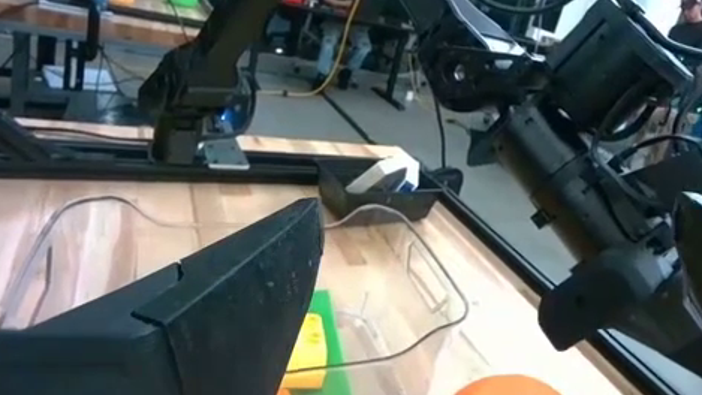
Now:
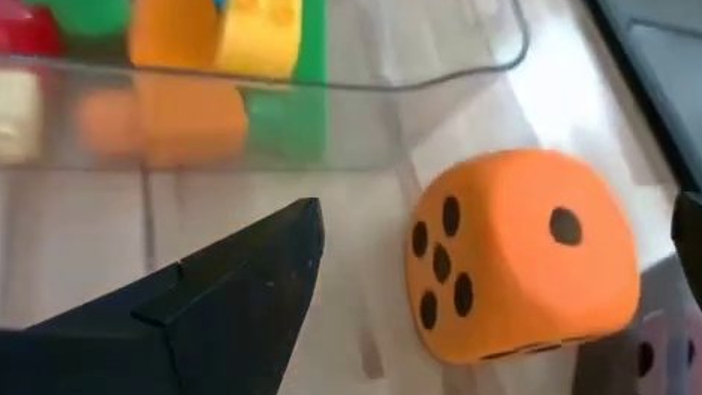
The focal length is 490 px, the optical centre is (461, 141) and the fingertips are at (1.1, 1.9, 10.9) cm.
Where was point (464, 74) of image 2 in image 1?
[430, 334]
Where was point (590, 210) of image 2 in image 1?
out of view
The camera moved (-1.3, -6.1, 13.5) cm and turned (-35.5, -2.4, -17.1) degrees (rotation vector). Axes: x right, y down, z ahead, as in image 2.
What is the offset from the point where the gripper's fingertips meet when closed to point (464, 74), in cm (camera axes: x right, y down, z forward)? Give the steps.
Match in image 1: (430, 334)
Lens distortion: small
Corrected for the turn = (430, 334) rotated by (35.5, 2.4, 17.1) degrees = (444, 9)
Shift in y = 9 − 74 = -65 px
Pixels from centre = 9 − 141 = -132 px
Depth = (focal length × move down − pixels from centre × move ahead) / shift = (490 × (-6.1) − (-132) × 13.5) / (-65) = (-2989 − (-1782)) / (-65) = -1207 / (-65) = 18.6 cm
Right of the camera = (x − centre x) × depth / focal length = (464 − 461) × 18.6 / 490 = 0.1 cm
Down from the camera = (y − centre y) × depth / focal length = (74 − 141) × 18.6 / 490 = -2.5 cm
Offset = (right, down, depth) − fingertips = (0.1, -2.5, 18.6) − (1.1, 1.9, 10.9) = (-1.0, -4.4, 7.7) cm
Is that point where the fingertips would close? no
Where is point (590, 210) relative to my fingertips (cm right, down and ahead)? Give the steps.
Match in image 1: out of view, so can't triangulate
Estimated depth ≈ 21.7 cm
Right of the camera = (x − centre x) × depth / focal length = (590 − 461) × 21.7 / 490 = 5.7 cm
Down from the camera = (y − centre y) × depth / focal length = (210 − 141) × 21.7 / 490 = 3.1 cm
Offset = (right, down, depth) − fingertips = (5.7, 3.1, 21.7) − (1.1, 1.9, 10.9) = (4.6, 1.2, 10.8) cm
Is that point where the fingertips would close? no
